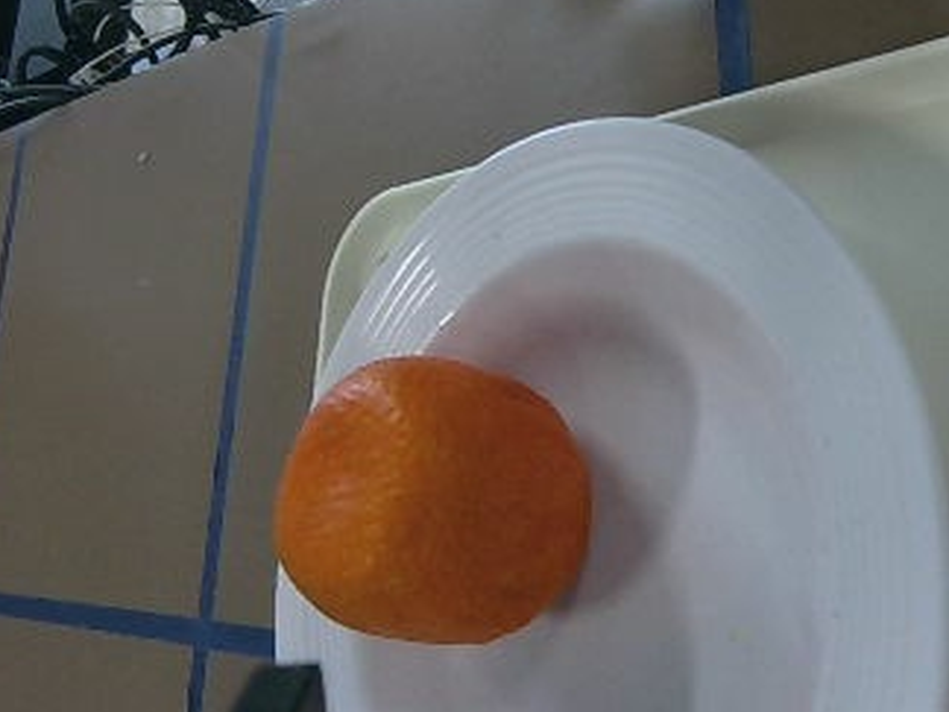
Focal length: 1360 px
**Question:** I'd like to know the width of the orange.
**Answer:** 7.7 centimetres

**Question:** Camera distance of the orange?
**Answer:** 31.4 centimetres

